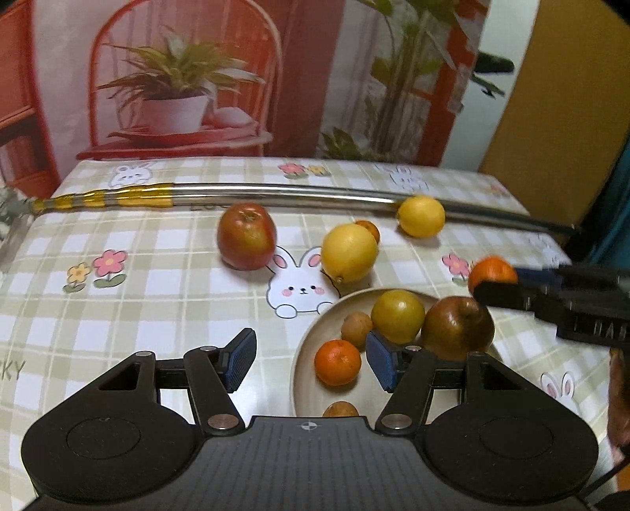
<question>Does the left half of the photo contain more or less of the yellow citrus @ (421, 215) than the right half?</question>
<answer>less</answer>
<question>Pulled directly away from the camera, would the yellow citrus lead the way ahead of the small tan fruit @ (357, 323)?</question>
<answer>yes</answer>
